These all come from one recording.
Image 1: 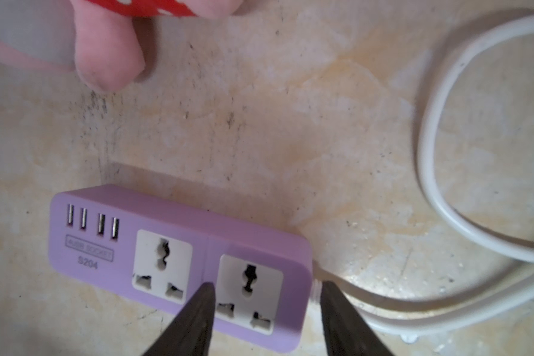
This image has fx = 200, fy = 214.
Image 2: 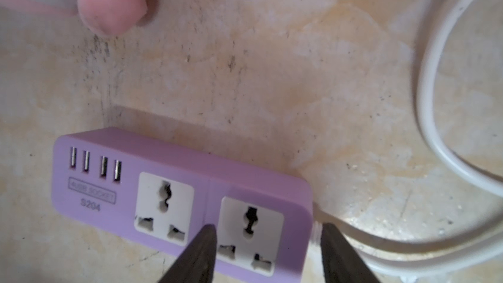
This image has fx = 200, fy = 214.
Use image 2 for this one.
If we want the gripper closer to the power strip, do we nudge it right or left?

Left.

